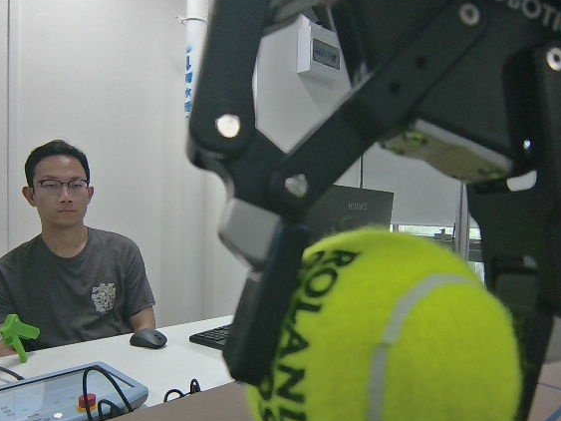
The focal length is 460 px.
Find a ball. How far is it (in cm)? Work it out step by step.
Location: (396, 374)
Edge pixels: (277, 350), (517, 350)
Size in the image = 517 - 277 = 240 px
True size: about 5.2 cm
Depth = focal length * true size / size in the image = 460 * 5.2 / 240 = 10.0 cm
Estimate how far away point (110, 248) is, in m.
1.509
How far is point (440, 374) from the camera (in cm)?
9.2
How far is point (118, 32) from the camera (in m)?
2.368
